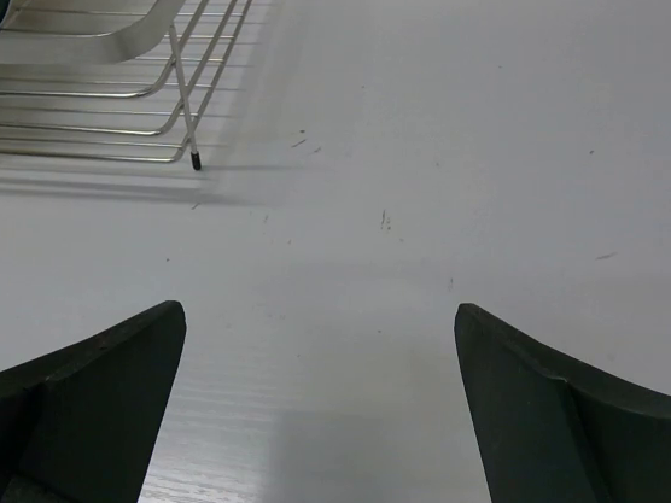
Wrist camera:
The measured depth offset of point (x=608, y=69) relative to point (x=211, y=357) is 0.107 metres.
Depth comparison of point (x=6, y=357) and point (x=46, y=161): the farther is point (x=46, y=161).
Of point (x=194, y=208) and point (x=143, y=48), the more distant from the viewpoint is point (x=194, y=208).
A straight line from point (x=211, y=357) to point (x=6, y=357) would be 0.105 metres long.
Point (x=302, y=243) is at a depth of 0.272 metres.
